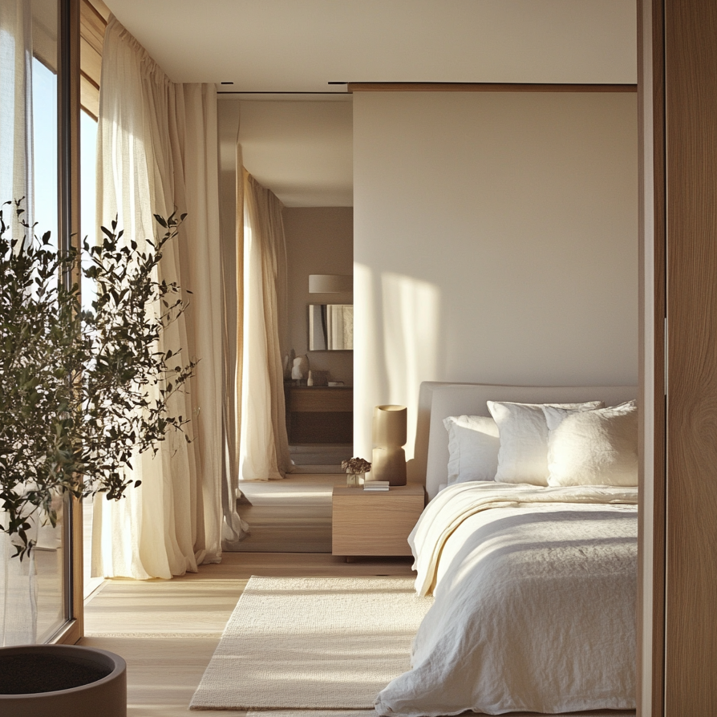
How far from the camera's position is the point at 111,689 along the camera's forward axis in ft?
6.34

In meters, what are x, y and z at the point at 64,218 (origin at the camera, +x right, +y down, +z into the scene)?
(-1.12, -0.53, 3.21)

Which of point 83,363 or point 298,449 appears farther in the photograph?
point 298,449

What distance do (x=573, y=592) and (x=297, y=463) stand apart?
2602 millimetres

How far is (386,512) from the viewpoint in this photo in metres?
4.59

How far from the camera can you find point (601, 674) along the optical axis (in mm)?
2696

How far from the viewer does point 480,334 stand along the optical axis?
502cm

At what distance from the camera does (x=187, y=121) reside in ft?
16.1

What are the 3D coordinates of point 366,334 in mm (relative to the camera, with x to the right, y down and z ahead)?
(50, -146, 5038)

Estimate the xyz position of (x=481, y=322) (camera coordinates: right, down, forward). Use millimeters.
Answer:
(735, -218, 5019)

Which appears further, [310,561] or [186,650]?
[310,561]

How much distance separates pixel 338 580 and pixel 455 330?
1626 millimetres

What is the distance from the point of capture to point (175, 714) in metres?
2.74

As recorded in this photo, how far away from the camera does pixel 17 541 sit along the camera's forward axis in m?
2.56

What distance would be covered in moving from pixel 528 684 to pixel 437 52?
3103mm

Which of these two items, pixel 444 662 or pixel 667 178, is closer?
pixel 667 178

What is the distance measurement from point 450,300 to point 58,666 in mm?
3398

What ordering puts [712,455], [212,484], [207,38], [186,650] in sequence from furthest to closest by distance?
1. [212,484]
2. [207,38]
3. [186,650]
4. [712,455]

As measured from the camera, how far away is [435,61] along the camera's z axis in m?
4.49

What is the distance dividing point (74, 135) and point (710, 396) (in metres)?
2.59

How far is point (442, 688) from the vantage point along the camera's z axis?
269cm

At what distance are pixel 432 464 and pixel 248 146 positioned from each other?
2.24 m

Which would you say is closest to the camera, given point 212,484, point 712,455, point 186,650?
point 712,455
